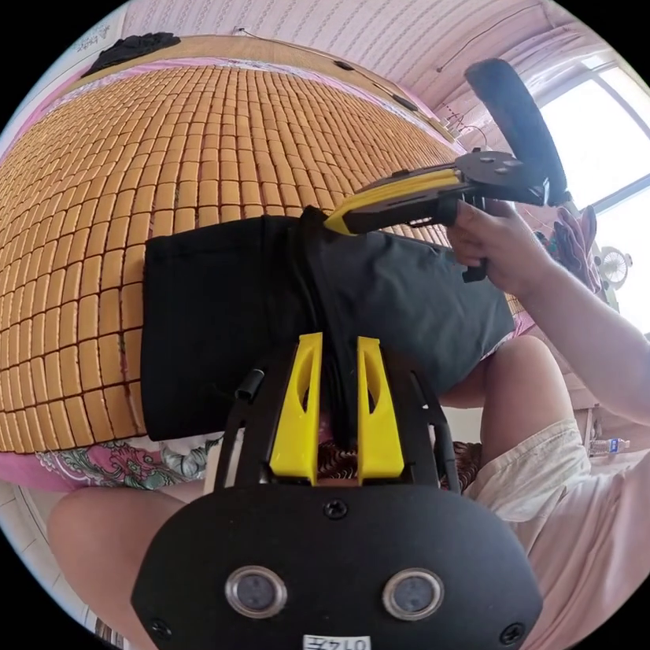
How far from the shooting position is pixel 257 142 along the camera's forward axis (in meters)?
0.267

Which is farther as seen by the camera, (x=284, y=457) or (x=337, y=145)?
(x=337, y=145)

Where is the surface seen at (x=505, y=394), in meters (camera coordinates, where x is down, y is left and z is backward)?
(0.136, -0.356, -0.332)

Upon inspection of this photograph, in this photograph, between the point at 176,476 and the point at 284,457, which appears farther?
the point at 176,476

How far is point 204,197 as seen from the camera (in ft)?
0.665

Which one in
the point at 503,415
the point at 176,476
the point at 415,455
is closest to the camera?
the point at 415,455

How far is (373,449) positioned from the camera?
63 mm

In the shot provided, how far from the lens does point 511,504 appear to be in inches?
6.19

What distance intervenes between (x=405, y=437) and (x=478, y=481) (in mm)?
332

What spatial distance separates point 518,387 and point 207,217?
0.561m

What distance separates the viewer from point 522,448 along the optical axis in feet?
0.726

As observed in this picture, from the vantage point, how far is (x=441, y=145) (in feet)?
2.330

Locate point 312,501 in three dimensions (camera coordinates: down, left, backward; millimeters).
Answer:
(44, 4, -45)

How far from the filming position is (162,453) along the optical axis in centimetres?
13.6

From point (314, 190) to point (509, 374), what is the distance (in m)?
0.499

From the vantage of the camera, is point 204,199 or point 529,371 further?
point 529,371

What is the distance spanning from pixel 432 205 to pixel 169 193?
0.258m

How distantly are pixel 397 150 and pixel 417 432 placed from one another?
2.122 feet

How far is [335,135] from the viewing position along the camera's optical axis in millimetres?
361

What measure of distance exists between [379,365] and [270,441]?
0.186ft

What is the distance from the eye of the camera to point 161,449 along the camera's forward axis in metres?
0.137

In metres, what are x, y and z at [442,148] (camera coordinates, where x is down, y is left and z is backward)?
(-0.781, -0.489, -0.695)

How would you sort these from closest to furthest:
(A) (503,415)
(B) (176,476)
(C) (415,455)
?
(C) (415,455) → (B) (176,476) → (A) (503,415)
